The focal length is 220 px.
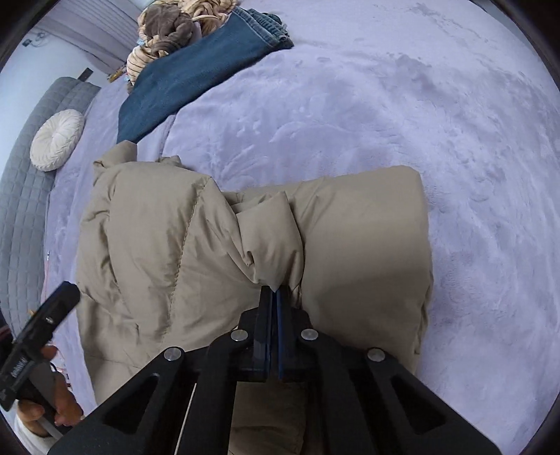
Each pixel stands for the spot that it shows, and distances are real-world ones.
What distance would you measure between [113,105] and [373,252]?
33.52 inches

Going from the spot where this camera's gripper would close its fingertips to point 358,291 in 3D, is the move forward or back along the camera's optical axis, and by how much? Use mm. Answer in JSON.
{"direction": "back", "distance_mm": 38}

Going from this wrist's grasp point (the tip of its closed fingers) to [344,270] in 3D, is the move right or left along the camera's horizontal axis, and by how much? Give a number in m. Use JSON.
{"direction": "right", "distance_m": 0.032}

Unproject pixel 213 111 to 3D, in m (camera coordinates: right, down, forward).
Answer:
(-0.087, -0.182, 0.262)

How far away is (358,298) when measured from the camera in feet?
0.30

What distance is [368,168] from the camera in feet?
0.51

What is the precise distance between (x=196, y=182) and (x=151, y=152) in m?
0.26

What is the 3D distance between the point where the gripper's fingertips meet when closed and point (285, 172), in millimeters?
113

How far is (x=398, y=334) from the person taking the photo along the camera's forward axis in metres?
0.08

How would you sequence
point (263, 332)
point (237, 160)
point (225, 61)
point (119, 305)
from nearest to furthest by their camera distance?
point (263, 332), point (119, 305), point (237, 160), point (225, 61)

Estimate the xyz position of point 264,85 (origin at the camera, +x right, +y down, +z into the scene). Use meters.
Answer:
(-0.013, -0.200, 0.231)

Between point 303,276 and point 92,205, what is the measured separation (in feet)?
0.70

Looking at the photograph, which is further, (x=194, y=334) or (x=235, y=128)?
(x=235, y=128)

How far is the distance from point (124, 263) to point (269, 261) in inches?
4.50

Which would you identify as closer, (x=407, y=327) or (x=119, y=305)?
(x=407, y=327)

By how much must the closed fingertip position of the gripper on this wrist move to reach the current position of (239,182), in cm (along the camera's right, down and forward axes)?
(-3.5, -9.3, 7.8)

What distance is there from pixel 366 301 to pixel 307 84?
9.25 inches

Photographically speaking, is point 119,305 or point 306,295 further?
point 119,305

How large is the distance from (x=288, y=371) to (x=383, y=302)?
2.06 inches

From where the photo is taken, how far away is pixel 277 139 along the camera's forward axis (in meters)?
0.20

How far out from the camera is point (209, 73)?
277 mm

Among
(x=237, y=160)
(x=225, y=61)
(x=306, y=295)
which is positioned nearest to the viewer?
(x=306, y=295)

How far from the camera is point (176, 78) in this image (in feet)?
1.02

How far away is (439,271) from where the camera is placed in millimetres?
122

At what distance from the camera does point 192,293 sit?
0.389 feet

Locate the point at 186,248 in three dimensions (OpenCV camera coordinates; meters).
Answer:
(-0.053, 0.006, 0.123)

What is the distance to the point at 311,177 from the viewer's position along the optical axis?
0.17m
